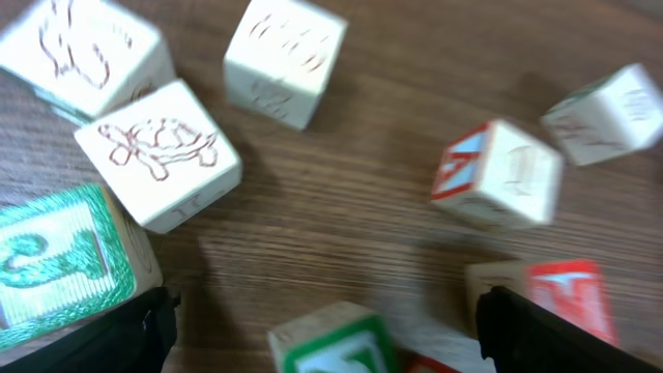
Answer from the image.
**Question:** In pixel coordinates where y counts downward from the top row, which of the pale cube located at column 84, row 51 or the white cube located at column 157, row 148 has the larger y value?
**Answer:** the white cube

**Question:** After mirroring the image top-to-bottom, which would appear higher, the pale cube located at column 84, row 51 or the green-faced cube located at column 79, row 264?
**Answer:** the green-faced cube

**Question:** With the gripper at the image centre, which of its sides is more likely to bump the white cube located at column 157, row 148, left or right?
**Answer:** left

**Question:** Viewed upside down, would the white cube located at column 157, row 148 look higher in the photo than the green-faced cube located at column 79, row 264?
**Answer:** no

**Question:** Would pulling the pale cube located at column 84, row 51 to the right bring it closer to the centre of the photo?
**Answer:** yes

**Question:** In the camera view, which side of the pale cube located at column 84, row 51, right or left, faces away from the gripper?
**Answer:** left

